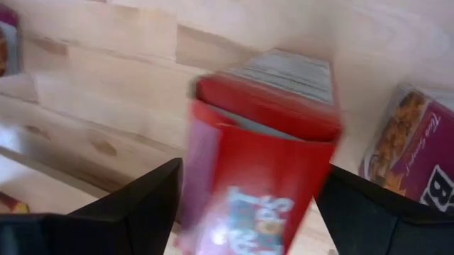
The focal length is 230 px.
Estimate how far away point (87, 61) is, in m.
0.237
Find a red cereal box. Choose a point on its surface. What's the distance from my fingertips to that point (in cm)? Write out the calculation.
Where the fingertips would meet: pixel (249, 169), depth ~ 11.0 cm
Red cereal box: pixel (267, 127), depth ~ 6.5 cm
Ahead = object depth - fingertip depth = 6.5 - 11.0 = -4.5 cm
Right of the fingertips ~ 0.1 cm
Down from the fingertips ~ -2.0 cm
Distance = sqrt(ahead**2 + right**2 + down**2) = sqrt((-4.5)**2 + 0.1**2 + (-2.0)**2) = 4.9 cm
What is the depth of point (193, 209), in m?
0.080
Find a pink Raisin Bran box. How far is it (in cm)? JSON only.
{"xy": [407, 163], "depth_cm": 11.2}
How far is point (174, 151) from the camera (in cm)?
23.9
